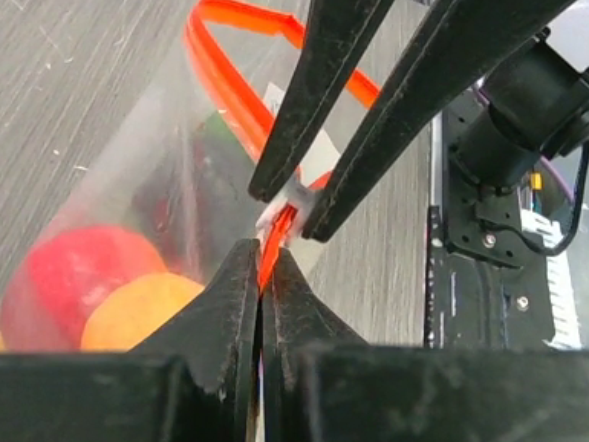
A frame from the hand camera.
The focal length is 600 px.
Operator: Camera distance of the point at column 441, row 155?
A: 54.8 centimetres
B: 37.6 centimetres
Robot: A: 54.8 centimetres
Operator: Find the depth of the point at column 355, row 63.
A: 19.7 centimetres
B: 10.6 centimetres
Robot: B: 10.6 centimetres
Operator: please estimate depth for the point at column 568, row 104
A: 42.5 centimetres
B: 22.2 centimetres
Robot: A: 42.5 centimetres
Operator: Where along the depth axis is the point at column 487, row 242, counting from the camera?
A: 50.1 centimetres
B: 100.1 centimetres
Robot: A: 50.1 centimetres
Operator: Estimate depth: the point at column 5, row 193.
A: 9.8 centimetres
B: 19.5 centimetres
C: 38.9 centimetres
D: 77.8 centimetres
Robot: C: 38.9 centimetres
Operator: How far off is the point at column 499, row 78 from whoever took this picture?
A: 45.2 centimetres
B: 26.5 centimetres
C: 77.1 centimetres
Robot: A: 45.2 centimetres
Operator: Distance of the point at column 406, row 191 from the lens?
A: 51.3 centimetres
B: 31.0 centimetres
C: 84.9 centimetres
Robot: A: 51.3 centimetres
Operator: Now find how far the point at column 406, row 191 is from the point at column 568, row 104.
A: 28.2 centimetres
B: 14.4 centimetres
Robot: B: 14.4 centimetres
